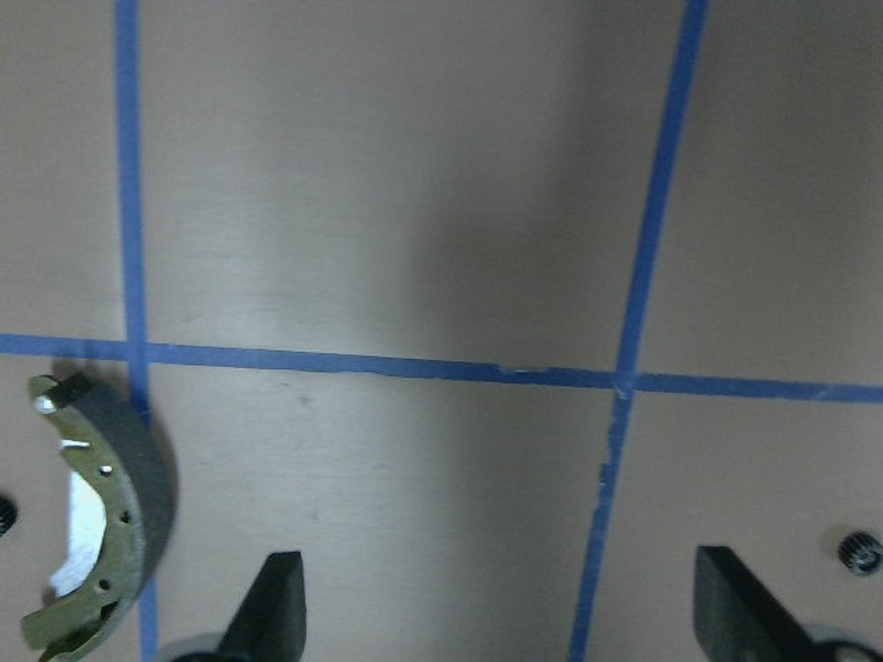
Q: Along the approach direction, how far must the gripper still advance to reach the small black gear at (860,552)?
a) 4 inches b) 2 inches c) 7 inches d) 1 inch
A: c) 7 inches
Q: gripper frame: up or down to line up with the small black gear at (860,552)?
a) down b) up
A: a) down
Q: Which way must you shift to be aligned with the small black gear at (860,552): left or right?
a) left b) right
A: b) right
